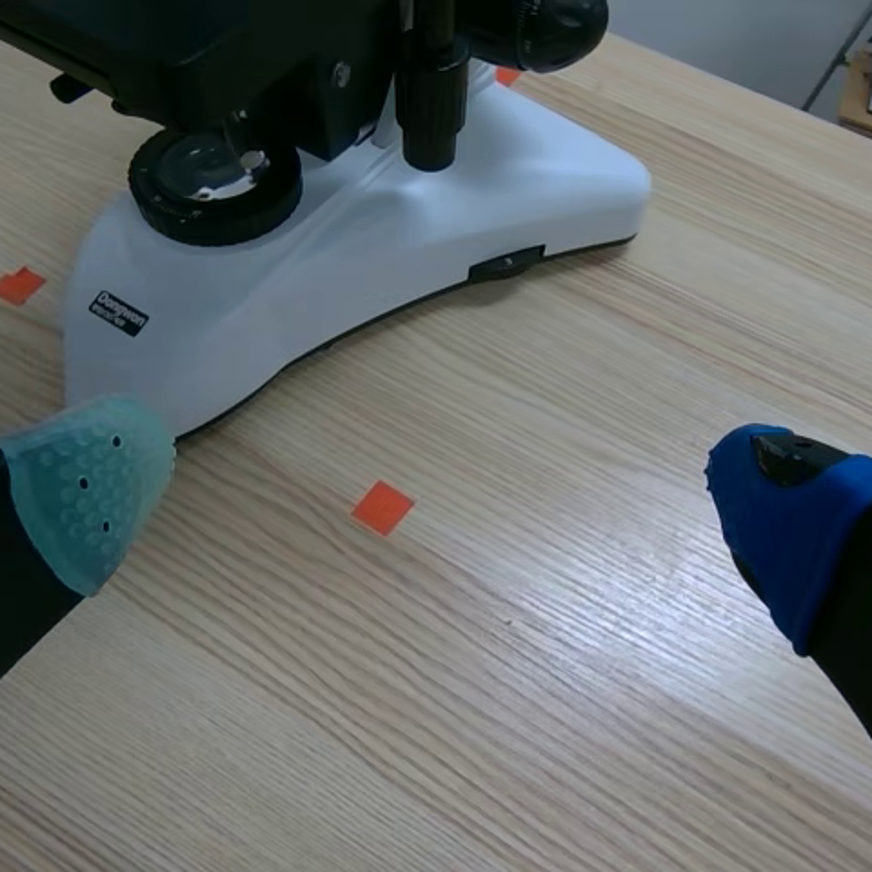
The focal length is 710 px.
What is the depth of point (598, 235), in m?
0.372
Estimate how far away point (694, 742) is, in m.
0.265
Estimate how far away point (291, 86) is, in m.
0.272
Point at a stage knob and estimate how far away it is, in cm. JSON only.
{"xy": [429, 82], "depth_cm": 24.9}
